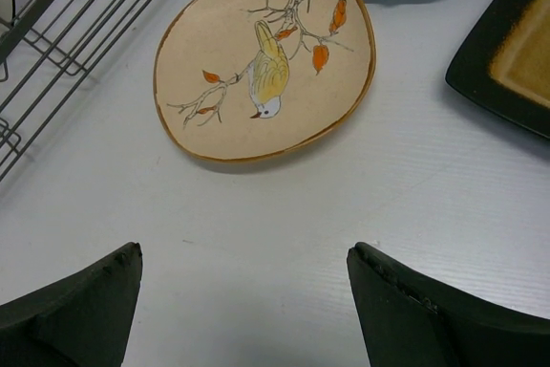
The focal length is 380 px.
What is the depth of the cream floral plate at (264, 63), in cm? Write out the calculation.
True size: about 19.2 cm
Edges: (154, 91), (371, 31)
Size in the image = sqrt((371 - 154)^2 + (91 - 31)^2) = 225 px
Distance from the camera = focal length * true size / size in the image = 380 * 19.2 / 225 = 32.4 cm
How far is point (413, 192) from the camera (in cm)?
26.8
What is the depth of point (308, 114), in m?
0.302
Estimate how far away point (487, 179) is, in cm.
25.5
